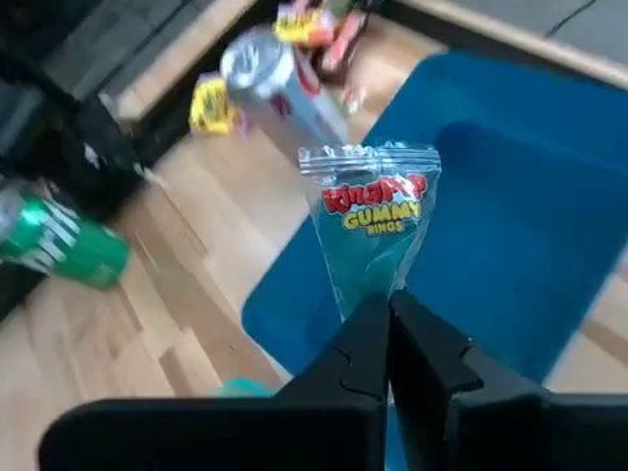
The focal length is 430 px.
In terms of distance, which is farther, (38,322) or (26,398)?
(38,322)

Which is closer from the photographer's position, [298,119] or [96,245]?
[298,119]

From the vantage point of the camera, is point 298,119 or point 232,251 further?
point 232,251

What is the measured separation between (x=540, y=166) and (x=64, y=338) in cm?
50.5

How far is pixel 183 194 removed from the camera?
1.617 feet

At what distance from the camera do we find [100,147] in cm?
52.1

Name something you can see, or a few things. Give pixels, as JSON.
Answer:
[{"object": "clear candy packet", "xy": [369, 224]}]

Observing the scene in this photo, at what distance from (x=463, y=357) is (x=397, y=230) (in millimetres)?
40

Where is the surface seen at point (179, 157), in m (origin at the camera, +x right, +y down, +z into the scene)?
(-0.159, -0.093, 0.524)

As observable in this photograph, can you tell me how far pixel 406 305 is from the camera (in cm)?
9.2

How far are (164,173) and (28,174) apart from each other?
133 millimetres

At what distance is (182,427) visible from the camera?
0.118 ft

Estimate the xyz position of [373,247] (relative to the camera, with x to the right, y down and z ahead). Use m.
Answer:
(0.015, 0.003, 0.103)

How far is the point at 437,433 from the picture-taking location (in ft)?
0.208

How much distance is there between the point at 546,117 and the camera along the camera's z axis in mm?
290

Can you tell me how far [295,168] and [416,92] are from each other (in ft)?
0.488

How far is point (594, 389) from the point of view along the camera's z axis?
24.1cm

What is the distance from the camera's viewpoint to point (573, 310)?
0.860ft
